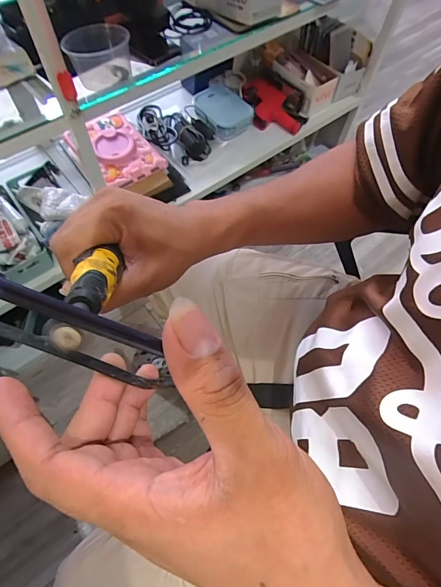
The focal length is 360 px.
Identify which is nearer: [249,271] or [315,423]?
[315,423]

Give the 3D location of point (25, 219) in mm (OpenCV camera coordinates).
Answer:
(-415, -158, 775)

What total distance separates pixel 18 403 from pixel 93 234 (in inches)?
4.95

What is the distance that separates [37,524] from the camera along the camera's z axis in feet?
2.88

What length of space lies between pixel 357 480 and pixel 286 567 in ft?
0.52

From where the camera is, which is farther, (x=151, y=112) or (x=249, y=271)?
(x=151, y=112)

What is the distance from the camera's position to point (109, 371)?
0.19m

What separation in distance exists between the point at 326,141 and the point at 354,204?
113.6 cm

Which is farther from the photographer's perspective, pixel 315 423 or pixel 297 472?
pixel 315 423

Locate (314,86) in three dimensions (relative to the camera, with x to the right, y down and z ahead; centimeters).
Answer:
(26.3, -58.1, 102.1)

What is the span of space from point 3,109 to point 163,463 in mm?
1491

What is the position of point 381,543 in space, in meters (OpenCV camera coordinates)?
(0.105, 0.163, 0.237)

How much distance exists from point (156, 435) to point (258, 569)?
35.19 inches

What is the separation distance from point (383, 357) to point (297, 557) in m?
0.15

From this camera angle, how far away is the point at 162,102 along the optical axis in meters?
1.02

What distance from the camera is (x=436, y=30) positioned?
6.130ft

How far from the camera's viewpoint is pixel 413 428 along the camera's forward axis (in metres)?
0.19

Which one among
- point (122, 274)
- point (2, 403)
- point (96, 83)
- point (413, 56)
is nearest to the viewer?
point (2, 403)

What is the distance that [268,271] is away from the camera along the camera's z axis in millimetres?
500

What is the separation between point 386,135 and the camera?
0.31 m

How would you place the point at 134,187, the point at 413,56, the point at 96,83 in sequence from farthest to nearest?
the point at 413,56
the point at 134,187
the point at 96,83

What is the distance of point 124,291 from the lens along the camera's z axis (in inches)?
10.32

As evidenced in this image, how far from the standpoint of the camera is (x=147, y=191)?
89.2 centimetres
